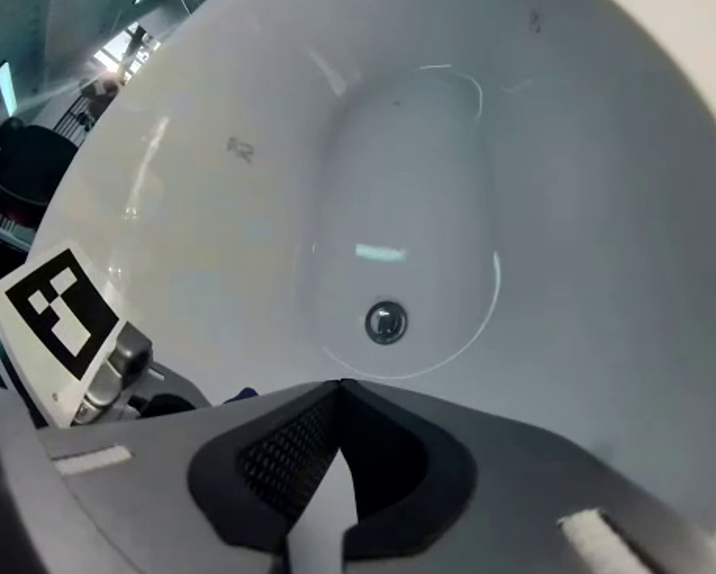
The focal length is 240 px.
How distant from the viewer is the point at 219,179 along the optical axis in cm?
35.5

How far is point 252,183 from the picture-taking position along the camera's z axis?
405 mm

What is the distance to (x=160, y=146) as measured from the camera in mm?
263

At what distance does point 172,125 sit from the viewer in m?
0.272

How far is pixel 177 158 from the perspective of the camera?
290mm

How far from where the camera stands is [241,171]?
0.388 m

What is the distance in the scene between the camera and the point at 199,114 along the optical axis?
30.6 cm
